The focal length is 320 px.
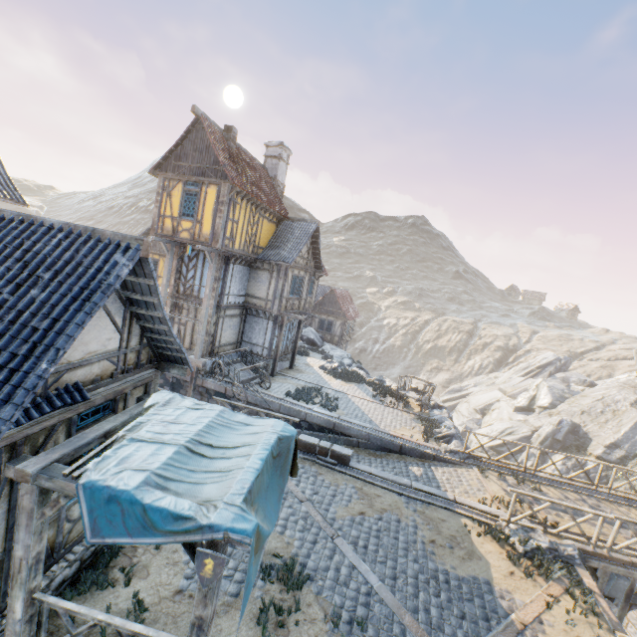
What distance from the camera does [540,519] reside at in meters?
10.7

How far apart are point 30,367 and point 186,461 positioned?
257 cm

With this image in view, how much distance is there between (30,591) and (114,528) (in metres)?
2.00

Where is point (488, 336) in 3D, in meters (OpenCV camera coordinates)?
(33.58, 3.64, 63.03)

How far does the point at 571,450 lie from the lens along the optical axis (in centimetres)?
2850

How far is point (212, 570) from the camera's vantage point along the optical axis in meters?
4.12

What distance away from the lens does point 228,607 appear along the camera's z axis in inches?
237

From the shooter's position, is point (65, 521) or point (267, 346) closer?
point (65, 521)

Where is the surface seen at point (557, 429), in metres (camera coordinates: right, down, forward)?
(22.24, 10.31, 29.59)

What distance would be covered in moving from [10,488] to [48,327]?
8.04ft

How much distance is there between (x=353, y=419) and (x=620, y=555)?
991 centimetres

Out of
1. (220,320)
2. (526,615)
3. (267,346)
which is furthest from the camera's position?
(267,346)

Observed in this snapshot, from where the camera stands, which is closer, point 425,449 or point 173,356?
point 173,356

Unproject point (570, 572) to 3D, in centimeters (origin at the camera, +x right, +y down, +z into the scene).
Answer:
(681, 686, 859)

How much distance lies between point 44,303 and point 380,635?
27.3 ft

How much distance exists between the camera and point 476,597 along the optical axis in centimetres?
735

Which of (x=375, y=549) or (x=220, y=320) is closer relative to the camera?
(x=375, y=549)

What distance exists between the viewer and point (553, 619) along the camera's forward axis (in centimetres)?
720

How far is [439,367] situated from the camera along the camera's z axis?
56.1 meters

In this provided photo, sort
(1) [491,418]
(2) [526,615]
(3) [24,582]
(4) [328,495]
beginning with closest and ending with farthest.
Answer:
(3) [24,582] → (2) [526,615] → (4) [328,495] → (1) [491,418]

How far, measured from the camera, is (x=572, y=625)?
7.11m

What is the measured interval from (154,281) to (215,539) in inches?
173

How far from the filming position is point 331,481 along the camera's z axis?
1059cm
